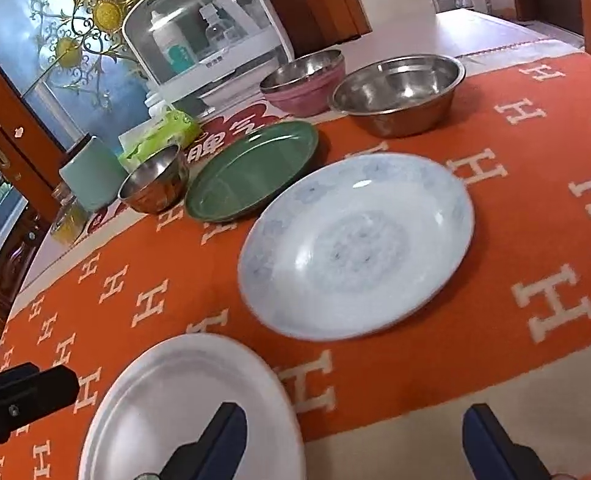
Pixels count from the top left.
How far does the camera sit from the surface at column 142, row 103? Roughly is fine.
Around 0.81m.
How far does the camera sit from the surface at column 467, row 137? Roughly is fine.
Around 0.33m.
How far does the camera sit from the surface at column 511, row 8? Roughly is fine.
Around 2.42m.
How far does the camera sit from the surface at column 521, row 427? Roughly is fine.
Around 0.15m.
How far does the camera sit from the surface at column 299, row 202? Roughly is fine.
Around 0.33m.
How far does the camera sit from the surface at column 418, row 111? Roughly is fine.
Around 0.33m.
